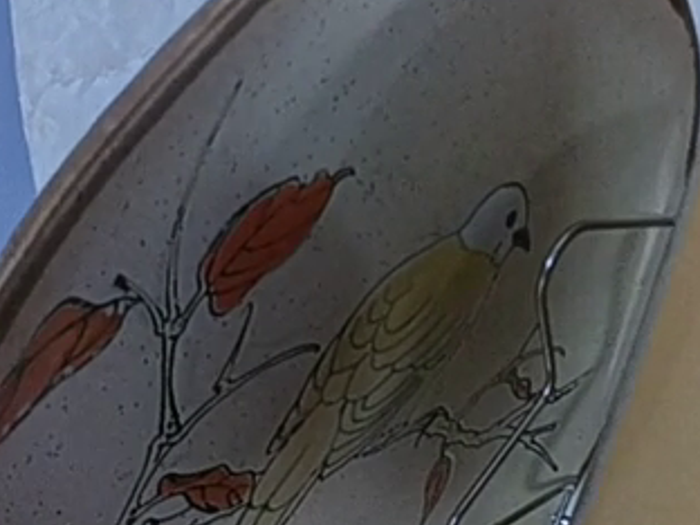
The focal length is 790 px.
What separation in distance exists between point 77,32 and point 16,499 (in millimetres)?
286

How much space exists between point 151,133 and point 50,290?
0.062 feet

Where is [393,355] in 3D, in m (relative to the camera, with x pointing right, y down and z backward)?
(0.008, 0.017, -0.147)

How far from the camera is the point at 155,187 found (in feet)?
0.284

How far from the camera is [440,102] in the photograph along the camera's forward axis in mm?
121

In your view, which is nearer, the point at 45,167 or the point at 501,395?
the point at 501,395

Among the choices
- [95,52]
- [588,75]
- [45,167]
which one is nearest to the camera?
[588,75]

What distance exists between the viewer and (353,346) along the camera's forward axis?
0.448 ft

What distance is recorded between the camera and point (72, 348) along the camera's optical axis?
0.089 metres

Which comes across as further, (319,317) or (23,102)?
(23,102)

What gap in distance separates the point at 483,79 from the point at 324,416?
63 mm

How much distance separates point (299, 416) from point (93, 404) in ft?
0.146

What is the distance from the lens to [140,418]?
0.106 m

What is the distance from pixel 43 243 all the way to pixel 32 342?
1.7 centimetres

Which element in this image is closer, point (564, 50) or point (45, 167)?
point (564, 50)

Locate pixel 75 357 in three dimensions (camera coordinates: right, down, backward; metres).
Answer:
(-0.033, 0.011, -0.090)

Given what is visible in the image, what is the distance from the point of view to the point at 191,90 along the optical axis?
7.3cm

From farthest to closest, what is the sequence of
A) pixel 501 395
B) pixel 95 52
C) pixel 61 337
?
pixel 95 52, pixel 501 395, pixel 61 337

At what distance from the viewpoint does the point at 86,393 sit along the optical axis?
0.311 ft

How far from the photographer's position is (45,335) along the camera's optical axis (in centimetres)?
8.2

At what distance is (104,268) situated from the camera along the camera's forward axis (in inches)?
3.43

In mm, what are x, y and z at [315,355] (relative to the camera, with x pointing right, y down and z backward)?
(-6, 15, -130)

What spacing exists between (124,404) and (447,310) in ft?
0.240
